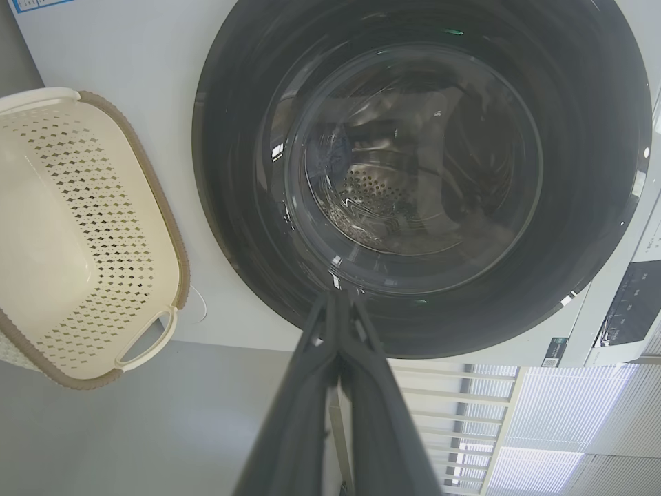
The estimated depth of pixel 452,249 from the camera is 0.42 meters.
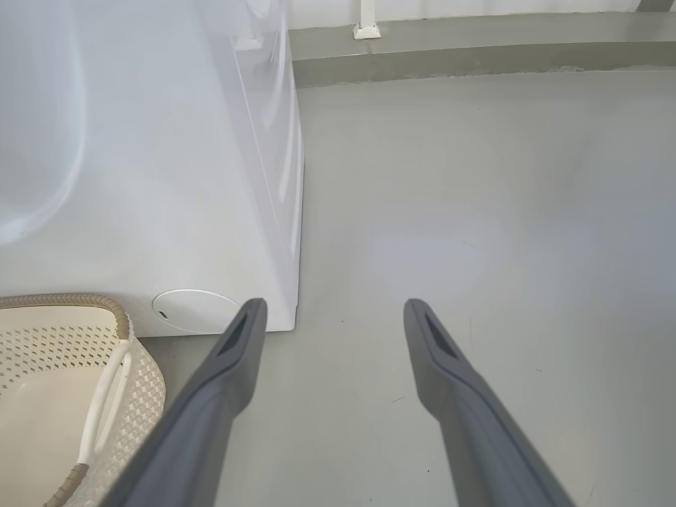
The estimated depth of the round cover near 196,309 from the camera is 0.37 meters.
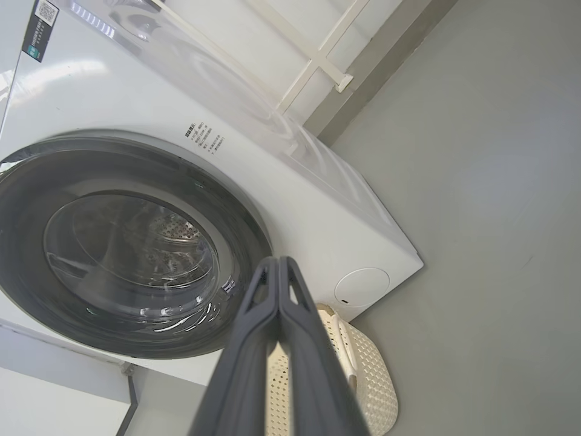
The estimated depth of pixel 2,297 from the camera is 0.49 meters.
